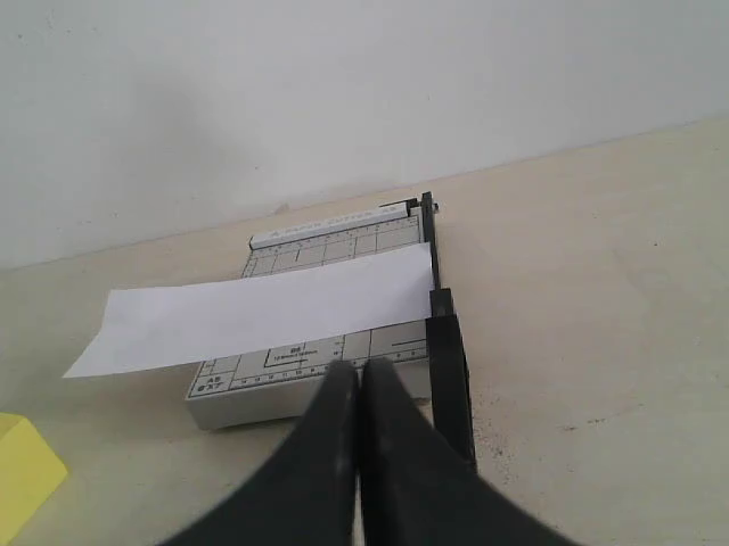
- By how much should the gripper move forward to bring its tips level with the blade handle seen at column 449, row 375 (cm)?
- 15.2cm
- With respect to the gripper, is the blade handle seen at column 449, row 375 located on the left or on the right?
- Right
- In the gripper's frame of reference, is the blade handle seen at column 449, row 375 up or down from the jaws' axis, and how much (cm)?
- Down: 9.5cm
